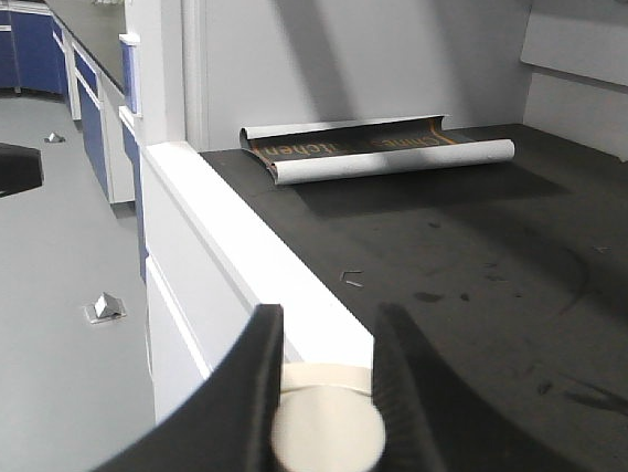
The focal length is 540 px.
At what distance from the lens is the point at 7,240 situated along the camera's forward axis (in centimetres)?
229.2

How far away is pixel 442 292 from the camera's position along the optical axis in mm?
536

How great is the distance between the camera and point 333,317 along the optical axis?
453 millimetres

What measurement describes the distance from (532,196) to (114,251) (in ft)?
6.077

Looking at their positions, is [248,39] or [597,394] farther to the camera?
[248,39]

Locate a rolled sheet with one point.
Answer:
(384, 150)

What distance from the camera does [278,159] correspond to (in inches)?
32.87

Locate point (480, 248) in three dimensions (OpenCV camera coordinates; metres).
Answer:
(0.193, 0.014, 0.625)

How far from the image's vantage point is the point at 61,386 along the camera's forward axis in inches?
62.04

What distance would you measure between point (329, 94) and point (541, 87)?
19.06 inches

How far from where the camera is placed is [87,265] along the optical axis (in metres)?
2.141

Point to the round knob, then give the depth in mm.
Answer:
[327, 441], 94 mm

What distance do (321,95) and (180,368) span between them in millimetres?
509

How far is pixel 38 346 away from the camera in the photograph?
1719 mm

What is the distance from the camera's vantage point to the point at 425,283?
1.799 ft

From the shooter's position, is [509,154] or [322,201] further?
[509,154]

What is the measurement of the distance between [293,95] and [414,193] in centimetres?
28.5

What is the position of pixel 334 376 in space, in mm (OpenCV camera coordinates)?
(4, 29, 113)

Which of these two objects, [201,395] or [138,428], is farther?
[138,428]
